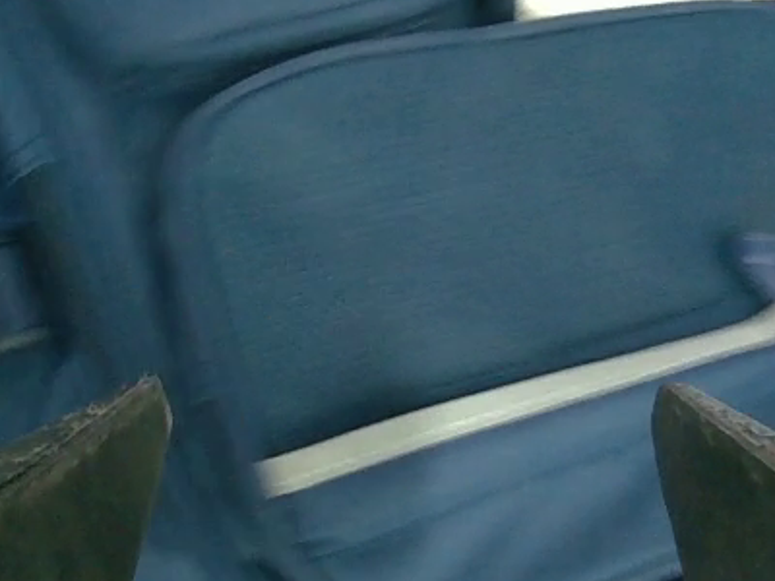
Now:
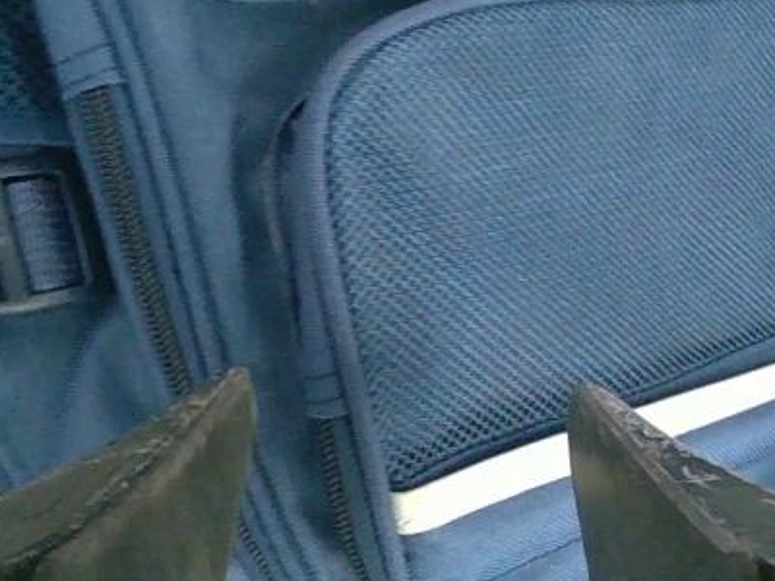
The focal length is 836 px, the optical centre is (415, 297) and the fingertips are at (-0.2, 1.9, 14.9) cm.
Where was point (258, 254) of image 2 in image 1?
[166, 285]
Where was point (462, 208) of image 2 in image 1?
[324, 224]
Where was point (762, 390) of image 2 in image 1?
[663, 364]
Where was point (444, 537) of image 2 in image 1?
[317, 497]
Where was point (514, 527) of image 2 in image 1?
[392, 489]
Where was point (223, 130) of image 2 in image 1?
[133, 190]
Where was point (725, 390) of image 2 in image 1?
[619, 365]
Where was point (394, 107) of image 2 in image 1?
[251, 148]
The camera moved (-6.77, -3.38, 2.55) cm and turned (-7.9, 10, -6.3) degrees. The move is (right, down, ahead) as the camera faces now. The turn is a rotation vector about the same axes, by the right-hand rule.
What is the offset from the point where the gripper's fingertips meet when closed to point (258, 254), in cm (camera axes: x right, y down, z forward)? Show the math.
Match in image 1: (166, 285)
Lens distortion: small
Corrected for the turn = (166, 285) rotated by (7.9, -10, 6.3) degrees = (1, 125)
Parallax in x = 1 - 258 = -257 px
Pixels from centre = 1 - 415 = -414 px
Depth = (focal length × move right - pixels from centre × move ahead) / parallax = (836 × (-6.77) - (-414) × 2.55) / (-257) = (-5659.72 - (-1055.7)) / (-257) = -4604.02 / (-257) = 17.9 cm
Right of the camera = (x - centre x) × depth / focal length = (258 - 415) × 17.9 / 836 = -3.4 cm
Down from the camera = (y - centre y) × depth / focal length = (254 - 297) × 17.9 / 836 = -0.9 cm
Offset = (right, down, depth) - fingertips = (-3.4, -0.9, 17.9) - (-0.2, 1.9, 14.9) = (-3.2, -2.8, 3.0) cm
If I closed now, would that point be between the fingertips? no
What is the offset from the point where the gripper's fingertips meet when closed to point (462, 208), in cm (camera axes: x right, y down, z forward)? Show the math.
Match in image 1: (324, 224)
Lens distortion: small
Corrected for the turn = (324, 224) rotated by (7.9, -10, 6.3) degrees = (184, 82)
Parallax in x = 184 - 462 = -278 px
Pixels from centre = 184 - 415 = -231 px
Depth = (focal length × move right - pixels from centre × move ahead) / parallax = (836 × (-6.77) - (-231) × 2.55) / (-278) = (-5659.72 - (-589.05)) / (-278) = -5070.67 / (-278) = 18.2 cm
Right of the camera = (x - centre x) × depth / focal length = (462 - 415) × 18.2 / 836 = 1.0 cm
Down from the camera = (y - centre y) × depth / focal length = (208 - 297) × 18.2 / 836 = -1.9 cm
Offset = (right, down, depth) - fingertips = (1.0, -1.9, 18.2) - (-0.2, 1.9, 14.9) = (1.2, -3.8, 3.3) cm
If I closed now, would that point be between the fingertips? no
